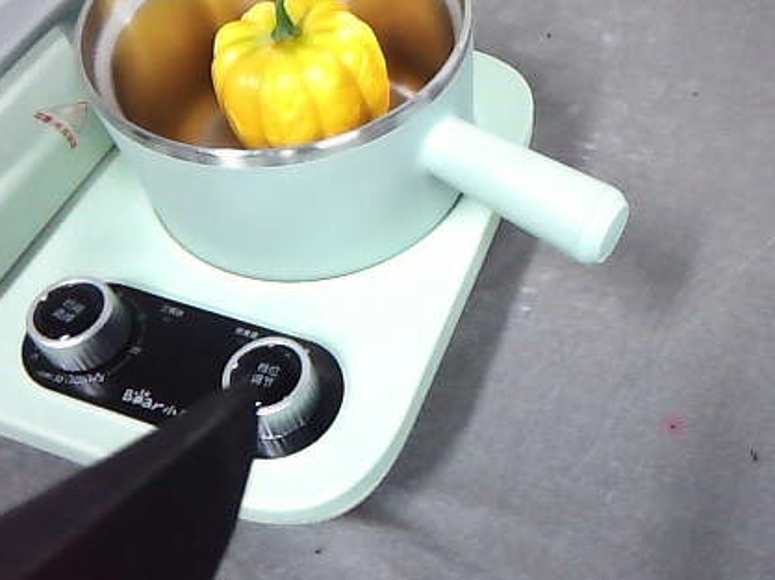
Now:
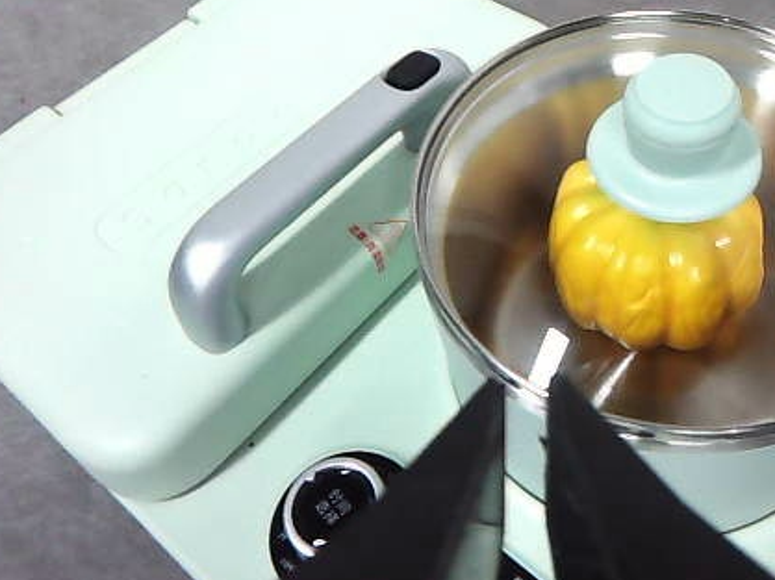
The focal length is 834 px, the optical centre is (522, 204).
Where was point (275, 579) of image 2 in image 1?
[37, 388]
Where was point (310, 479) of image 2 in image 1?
[44, 298]
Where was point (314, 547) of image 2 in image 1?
[61, 341]
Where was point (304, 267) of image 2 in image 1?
[0, 150]
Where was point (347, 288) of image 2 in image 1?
[45, 162]
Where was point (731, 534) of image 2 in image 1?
[396, 256]
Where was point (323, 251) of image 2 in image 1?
[14, 135]
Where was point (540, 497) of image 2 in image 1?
[247, 271]
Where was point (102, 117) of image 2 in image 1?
out of view
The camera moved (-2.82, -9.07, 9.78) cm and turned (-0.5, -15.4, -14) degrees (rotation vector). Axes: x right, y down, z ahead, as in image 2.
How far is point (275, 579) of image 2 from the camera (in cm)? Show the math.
In image 1: (37, 388)
Lens distortion: small
With the camera's turn undone = (37, 388) rotated by (0.5, 15.4, 14) degrees = (276, 277)
Shift in y = 277 - 579 = -302 px
Pixels from centre = 277 - 204 = 73 px
Depth = (focal length × move down - pixels from centre × move ahead) / shift = (834 × (-9.07) - 73 × 9.78) / (-302) = (-7564.38 - 713.94) / (-302) = -8278.32 / (-302) = 27.4 cm
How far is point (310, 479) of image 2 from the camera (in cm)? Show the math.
In image 1: (44, 298)
Lens distortion: small
With the camera's turn undone = (44, 298) rotated by (0.5, 15.4, 14) degrees = (299, 201)
Shift in y = 201 - 479 = -278 px
Pixels from centre = 201 - 204 = -3 px
Depth = (focal length × move down - pixels from centre × move ahead) / shift = (834 × (-9.07) - (-3) × 9.78) / (-278) = (-7564.38 - (-29.34)) / (-278) = -7535.04 / (-278) = 27.1 cm
